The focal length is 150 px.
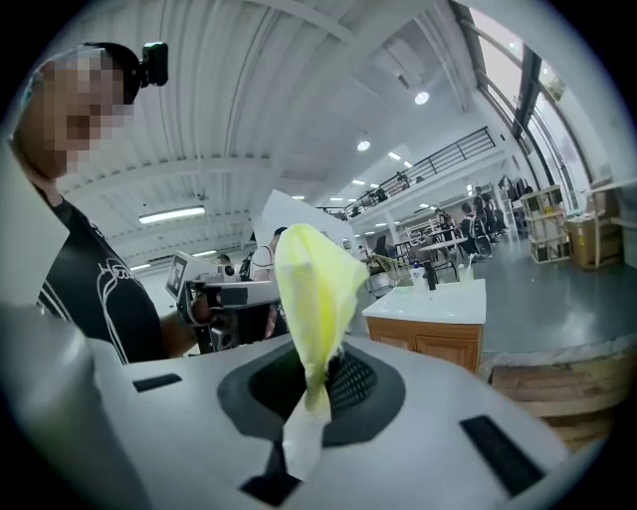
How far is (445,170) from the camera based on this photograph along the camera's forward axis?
394.1 centimetres

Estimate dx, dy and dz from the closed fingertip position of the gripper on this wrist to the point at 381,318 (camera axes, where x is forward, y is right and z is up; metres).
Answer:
(0.639, 0.354, -0.285)

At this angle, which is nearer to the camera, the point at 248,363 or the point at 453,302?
the point at 248,363

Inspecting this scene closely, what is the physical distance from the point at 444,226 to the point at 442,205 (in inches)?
44.49

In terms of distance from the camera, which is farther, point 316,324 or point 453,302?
point 453,302

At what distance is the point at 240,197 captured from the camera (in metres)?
2.721

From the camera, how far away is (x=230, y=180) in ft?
7.010

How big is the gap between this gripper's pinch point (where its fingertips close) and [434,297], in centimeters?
83.9

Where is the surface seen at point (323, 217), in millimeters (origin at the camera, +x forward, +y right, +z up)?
(5049, 211, 1317)

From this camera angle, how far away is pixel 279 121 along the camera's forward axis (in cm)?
137.4

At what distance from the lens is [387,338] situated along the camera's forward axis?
0.732m

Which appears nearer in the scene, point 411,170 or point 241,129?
point 241,129

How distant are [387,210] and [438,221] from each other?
216.0 cm

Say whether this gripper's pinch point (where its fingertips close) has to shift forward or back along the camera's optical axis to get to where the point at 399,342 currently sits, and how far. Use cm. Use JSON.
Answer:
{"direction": "forward", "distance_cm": 56.4}

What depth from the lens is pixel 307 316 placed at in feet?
0.263

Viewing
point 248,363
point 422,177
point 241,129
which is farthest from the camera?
point 422,177

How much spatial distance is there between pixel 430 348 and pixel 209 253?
5.060 meters

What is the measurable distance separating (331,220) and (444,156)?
4936mm

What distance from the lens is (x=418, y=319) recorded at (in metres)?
0.569

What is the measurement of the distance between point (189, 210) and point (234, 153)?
118.2 cm

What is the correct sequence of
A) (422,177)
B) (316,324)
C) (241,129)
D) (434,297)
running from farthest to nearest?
1. (422,177)
2. (241,129)
3. (434,297)
4. (316,324)

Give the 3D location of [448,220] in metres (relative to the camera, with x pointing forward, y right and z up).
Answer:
(3.814, 4.139, 1.124)

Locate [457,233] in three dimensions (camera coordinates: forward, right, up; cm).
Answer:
(328.3, 390.0, 62.9)

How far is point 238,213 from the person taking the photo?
3347mm

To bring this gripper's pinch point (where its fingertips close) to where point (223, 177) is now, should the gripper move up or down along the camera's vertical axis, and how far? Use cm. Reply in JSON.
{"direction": "up", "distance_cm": 129.8}

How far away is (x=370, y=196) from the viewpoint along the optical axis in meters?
6.111

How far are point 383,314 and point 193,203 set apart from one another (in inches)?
121.38
